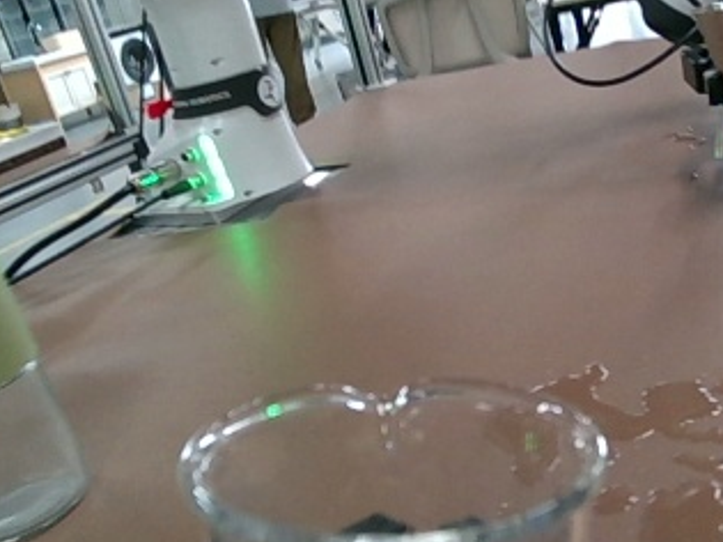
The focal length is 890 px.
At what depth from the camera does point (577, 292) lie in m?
0.593

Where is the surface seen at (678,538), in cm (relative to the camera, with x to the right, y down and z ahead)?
(12.7, 10.8, 34.9)

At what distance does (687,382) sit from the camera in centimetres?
45.0

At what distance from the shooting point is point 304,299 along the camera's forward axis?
0.726 metres

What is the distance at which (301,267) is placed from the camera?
0.804 meters

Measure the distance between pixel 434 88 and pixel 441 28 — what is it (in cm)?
112.7

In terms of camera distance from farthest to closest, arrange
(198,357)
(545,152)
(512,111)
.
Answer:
1. (512,111)
2. (545,152)
3. (198,357)

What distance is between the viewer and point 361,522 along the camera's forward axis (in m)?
0.148

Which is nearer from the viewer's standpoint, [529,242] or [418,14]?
[529,242]

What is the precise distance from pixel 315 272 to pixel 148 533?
1.122 feet

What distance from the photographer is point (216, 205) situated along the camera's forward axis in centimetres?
103.6

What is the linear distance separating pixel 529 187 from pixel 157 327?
1.184 ft

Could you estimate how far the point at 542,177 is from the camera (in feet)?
2.822

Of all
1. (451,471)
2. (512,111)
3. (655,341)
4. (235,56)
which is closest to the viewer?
(451,471)

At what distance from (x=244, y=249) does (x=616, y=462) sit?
561mm

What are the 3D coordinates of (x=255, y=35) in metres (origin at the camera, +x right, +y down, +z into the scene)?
(-0.120, -0.273, 1.040)

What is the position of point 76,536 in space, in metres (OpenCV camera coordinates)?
(-0.145, 0.136, 0.496)

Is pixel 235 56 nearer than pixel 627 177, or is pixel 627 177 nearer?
pixel 627 177

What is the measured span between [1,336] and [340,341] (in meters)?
0.222

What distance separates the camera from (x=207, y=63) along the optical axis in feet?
3.307

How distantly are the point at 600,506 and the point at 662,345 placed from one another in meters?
0.143

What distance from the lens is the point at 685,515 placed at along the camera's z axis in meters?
0.361

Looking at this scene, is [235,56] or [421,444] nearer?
[421,444]
